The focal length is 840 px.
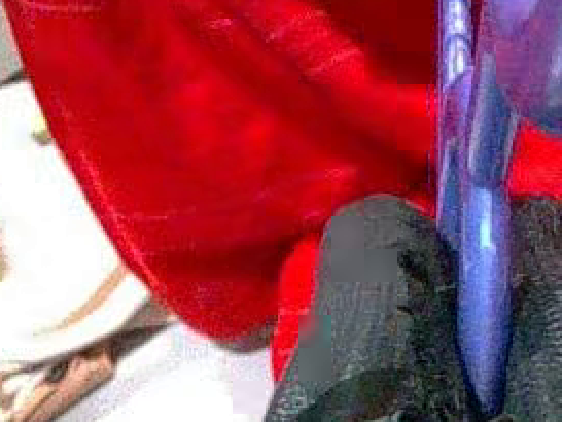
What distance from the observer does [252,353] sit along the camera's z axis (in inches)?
12.71

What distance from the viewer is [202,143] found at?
10.99 inches

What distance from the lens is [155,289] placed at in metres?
0.31

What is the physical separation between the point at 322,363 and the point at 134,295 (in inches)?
12.73

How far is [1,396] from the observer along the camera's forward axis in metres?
0.36

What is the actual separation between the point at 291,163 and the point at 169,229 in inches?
1.93

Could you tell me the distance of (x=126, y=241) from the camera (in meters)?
0.30

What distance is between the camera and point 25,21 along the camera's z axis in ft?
0.85

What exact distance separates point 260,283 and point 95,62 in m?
0.10

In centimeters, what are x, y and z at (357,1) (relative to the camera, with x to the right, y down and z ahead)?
(2.2, -6.1, 23.8)

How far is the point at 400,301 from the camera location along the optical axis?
0.221ft

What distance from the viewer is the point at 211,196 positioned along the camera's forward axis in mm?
288

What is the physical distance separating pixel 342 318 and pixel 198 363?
10.61 inches

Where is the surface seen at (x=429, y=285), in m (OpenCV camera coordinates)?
(0.013, 0.006, 0.071)

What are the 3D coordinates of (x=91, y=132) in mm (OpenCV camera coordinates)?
(-60, -25, 277)

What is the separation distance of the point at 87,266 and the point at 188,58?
0.15 m

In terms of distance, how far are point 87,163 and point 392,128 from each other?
0.10 m

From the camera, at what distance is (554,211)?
7.8 centimetres
